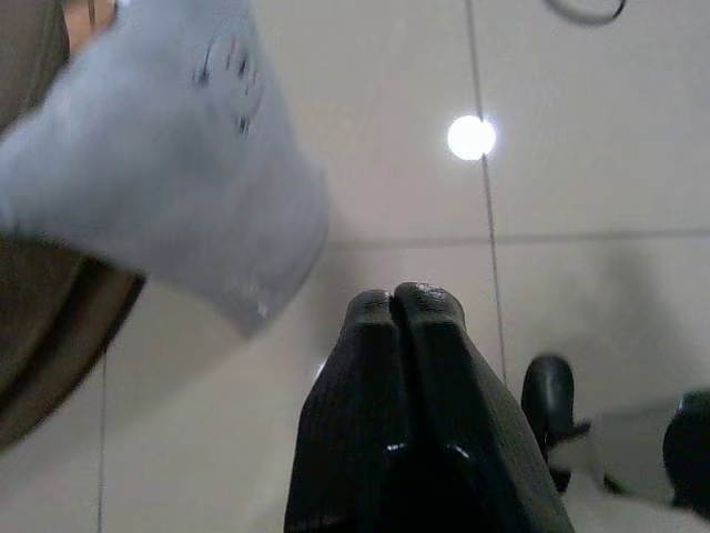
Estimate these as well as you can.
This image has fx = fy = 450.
I want the depth gap: how far behind the spot at (120, 190) is the spot at (388, 217)? Use cm. -> 35.5 cm more distance.
Which one is deeper in the image, the spot at (499, 298) or the spot at (80, 127)? -> The spot at (499, 298) lies farther out.
Compute the depth of the spot at (496, 113) in camera coordinates. Use cm. -> Somewhere near 70.5 cm.
What's the camera depth reading for the spot at (111, 354)? Use cm. -> The camera is 63.9 cm from the spot at (111, 354).
